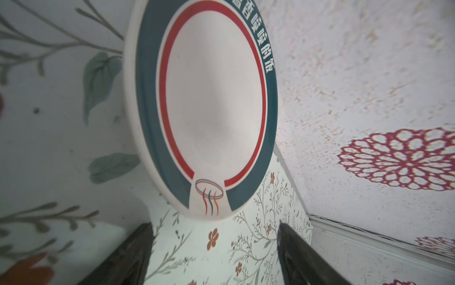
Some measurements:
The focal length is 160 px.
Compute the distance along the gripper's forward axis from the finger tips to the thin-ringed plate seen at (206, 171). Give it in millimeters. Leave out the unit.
38
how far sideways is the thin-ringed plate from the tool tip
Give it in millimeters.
left: 5
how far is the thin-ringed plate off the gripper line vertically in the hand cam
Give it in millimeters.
up: 14
